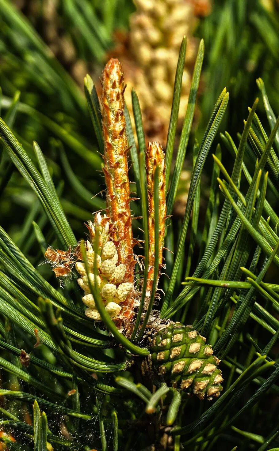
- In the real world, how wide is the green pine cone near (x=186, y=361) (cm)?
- 1.9 centimetres
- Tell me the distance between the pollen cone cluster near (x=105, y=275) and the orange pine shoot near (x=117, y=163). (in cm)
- 3.8 centimetres
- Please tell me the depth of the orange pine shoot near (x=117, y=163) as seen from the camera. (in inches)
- 8.5 inches
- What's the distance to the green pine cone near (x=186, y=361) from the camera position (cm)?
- 21.4 centimetres
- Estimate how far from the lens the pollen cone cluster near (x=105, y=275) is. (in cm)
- 21.4 centimetres
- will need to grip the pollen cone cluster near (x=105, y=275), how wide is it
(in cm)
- 1.6 centimetres
